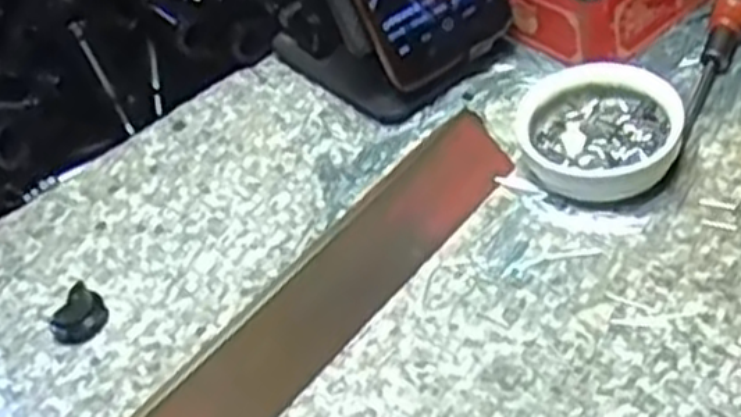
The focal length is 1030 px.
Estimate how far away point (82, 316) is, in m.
0.426
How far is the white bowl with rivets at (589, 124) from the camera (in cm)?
45.9
